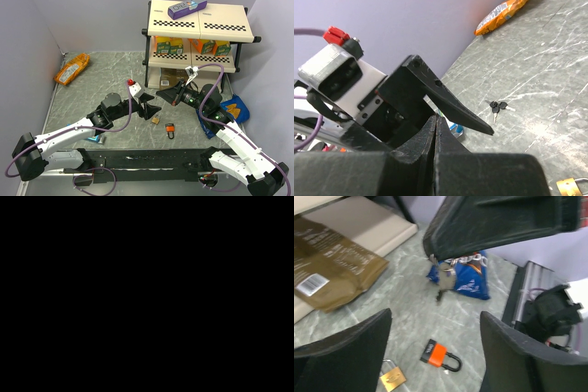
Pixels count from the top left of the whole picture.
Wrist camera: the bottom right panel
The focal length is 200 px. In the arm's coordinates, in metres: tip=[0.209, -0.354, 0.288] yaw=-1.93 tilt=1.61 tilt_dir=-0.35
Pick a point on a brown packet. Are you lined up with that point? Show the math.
Brown packet: at (327, 267)
Where the gripper would land if lowered straight down: (435, 315)
Error right in the picture: about -0.209 m
Error up in the picture: about 0.229 m
Picture right, in the arm's axes = (cos(yaw), sin(yaw)) = (cos(-1.93), sin(-1.93)) = (-0.352, -0.936)
Picture up, in the arm's axes = (-sin(yaw), cos(yaw)) = (0.936, -0.352)
Move = error right * picture right + error up * picture up = -0.209 * (-0.352, -0.936) + 0.229 * (0.936, -0.352) = (0.288, 0.115) m
Target = tip + move = (0.209, -0.354) + (0.288, 0.115) = (0.497, -0.239) m
Distance to move = sqrt(0.288^2 + 0.115^2) = 0.310 m
Lined up (within 0.02 m)? 0.310 >= 0.02, so no
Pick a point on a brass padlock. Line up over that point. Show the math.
Brass padlock: at (393, 378)
Where the gripper would land if lowered straight down: (435, 315)
Error right in the picture: about -0.034 m
Error up in the picture: about 0.033 m (measured parallel to the ground, though from here the point appears below the landing spot)
Picture right, in the arm's axes = (cos(yaw), sin(yaw)) = (cos(-1.93), sin(-1.93)) = (-0.352, -0.936)
Picture up, in the arm's axes = (-sin(yaw), cos(yaw)) = (0.936, -0.352)
Move = error right * picture right + error up * picture up = -0.034 * (-0.352, -0.936) + 0.033 * (0.936, -0.352) = (0.043, 0.020) m
Target = tip + move = (0.209, -0.354) + (0.043, 0.020) = (0.252, -0.334) m
Distance to move = sqrt(0.043^2 + 0.020^2) = 0.047 m
Lined up before the move (within 0.02 m)? 0.047 >= 0.02, so no
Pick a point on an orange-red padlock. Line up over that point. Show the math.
Orange-red padlock: at (441, 355)
Where the gripper would land if lowered straight down: (435, 315)
Error right in the picture: about 0.051 m
Error up in the picture: about 0.080 m (measured parallel to the ground, though from here the point appears below the landing spot)
Picture right, in the arm's axes = (cos(yaw), sin(yaw)) = (cos(-1.93), sin(-1.93)) = (-0.352, -0.936)
Picture up, in the arm's axes = (-sin(yaw), cos(yaw)) = (0.936, -0.352)
Move = error right * picture right + error up * picture up = 0.051 * (-0.352, -0.936) + 0.080 * (0.936, -0.352) = (0.057, -0.076) m
Target = tip + move = (0.209, -0.354) + (0.057, -0.076) = (0.266, -0.430) m
Distance to move = sqrt(0.057^2 + (-0.076)^2) = 0.095 m
Lined up before the move (within 0.02 m)? 0.095 >= 0.02, so no
